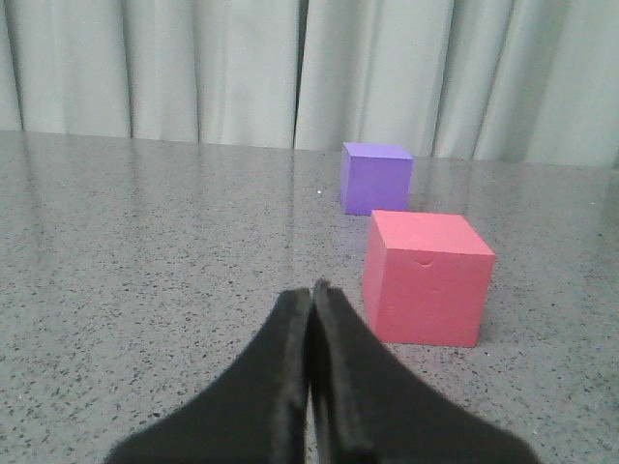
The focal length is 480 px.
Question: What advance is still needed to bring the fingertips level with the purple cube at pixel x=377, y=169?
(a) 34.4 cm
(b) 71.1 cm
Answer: a

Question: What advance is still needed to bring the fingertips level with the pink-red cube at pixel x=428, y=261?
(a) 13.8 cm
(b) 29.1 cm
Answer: a

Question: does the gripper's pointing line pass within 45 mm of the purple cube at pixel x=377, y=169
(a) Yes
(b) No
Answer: b

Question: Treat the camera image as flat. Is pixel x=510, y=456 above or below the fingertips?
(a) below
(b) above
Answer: a

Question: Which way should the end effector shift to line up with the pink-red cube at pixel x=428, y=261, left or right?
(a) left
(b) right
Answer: b

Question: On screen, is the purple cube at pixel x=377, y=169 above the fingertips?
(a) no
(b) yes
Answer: b

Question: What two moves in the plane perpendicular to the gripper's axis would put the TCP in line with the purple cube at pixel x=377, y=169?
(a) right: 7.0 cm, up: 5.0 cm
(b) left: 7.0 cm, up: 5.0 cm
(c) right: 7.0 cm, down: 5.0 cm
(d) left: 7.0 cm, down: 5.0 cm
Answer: c

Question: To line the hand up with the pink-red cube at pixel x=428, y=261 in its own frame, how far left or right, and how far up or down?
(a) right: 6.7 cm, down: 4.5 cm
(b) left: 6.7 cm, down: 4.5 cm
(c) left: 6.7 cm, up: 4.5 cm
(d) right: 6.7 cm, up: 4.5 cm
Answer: a

